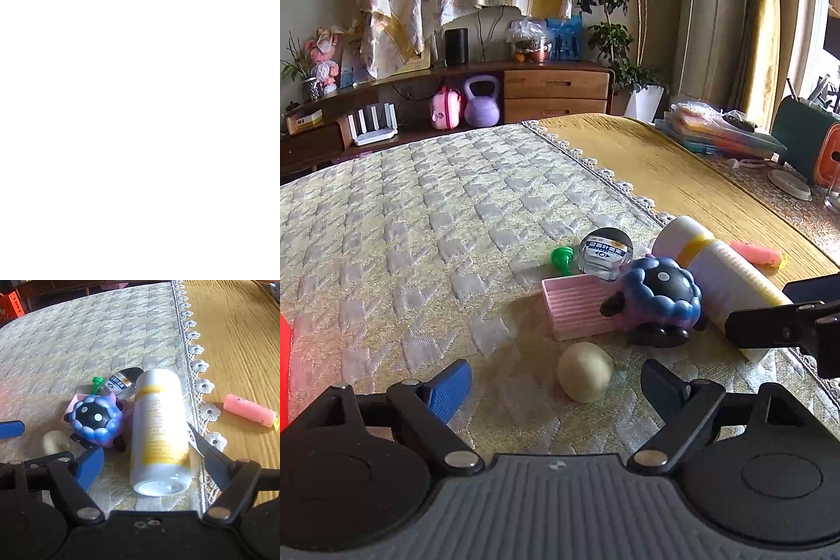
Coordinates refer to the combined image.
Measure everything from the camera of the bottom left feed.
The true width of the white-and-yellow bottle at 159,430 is 0.043 meters.
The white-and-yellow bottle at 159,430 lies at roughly 0.160 meters from the camera.
